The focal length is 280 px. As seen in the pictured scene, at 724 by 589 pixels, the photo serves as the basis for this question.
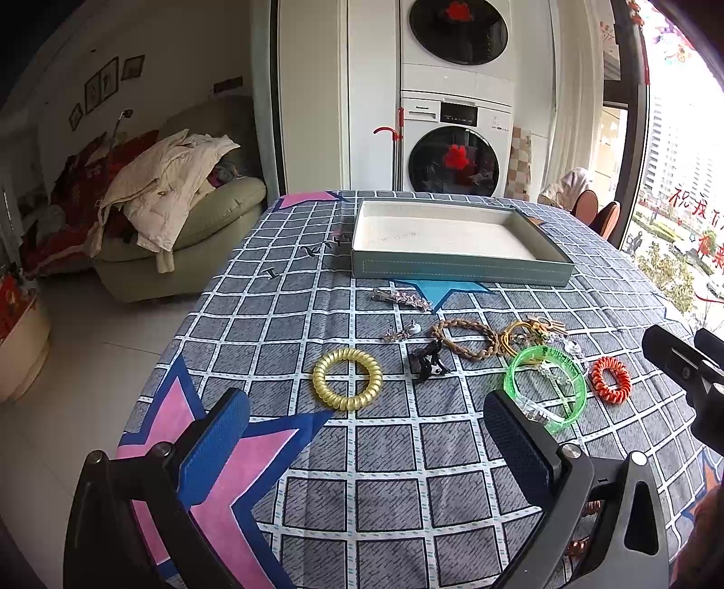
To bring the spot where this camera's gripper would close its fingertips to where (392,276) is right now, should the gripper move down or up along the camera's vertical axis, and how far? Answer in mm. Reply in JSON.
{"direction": "up", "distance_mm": 72}

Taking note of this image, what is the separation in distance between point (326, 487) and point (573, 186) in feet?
4.428

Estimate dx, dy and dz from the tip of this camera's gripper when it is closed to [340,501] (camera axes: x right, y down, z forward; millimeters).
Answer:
(-14, 77, 5)

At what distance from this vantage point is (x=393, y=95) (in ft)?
3.574

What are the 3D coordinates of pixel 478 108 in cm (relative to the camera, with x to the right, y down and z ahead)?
(57.1, -101.0, 105.3)

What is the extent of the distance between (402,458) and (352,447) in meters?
0.033

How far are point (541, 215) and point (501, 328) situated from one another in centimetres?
48.3

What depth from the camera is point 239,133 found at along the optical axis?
3.550ft

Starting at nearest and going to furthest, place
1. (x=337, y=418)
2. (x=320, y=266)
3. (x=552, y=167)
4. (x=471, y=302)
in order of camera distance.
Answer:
1. (x=337, y=418)
2. (x=471, y=302)
3. (x=320, y=266)
4. (x=552, y=167)

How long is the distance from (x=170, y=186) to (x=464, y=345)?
3.784ft

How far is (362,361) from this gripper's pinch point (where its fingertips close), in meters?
0.087

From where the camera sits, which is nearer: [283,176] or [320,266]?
[320,266]

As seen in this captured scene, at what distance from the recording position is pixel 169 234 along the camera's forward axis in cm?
82.2

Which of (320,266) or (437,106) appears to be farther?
(437,106)

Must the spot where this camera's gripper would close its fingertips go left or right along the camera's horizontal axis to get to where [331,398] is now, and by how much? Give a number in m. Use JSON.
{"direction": "left", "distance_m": 0.024}

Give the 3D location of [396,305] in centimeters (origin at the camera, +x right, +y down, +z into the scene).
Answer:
(3.2, -0.4, 28.0)

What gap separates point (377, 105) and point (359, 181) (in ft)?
1.448

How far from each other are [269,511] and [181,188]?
113.0 cm

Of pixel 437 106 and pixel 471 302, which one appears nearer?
pixel 471 302

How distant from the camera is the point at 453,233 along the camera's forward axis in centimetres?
41.7

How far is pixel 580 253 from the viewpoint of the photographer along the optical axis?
0.396m

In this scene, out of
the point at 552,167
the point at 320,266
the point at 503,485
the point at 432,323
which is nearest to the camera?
the point at 503,485

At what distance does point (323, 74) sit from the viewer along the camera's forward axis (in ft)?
2.688

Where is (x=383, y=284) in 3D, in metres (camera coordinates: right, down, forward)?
(0.021, -0.028, 0.310)

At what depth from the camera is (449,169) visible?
1.276m

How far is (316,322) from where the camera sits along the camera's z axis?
260 millimetres

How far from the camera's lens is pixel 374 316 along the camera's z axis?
0.267 metres
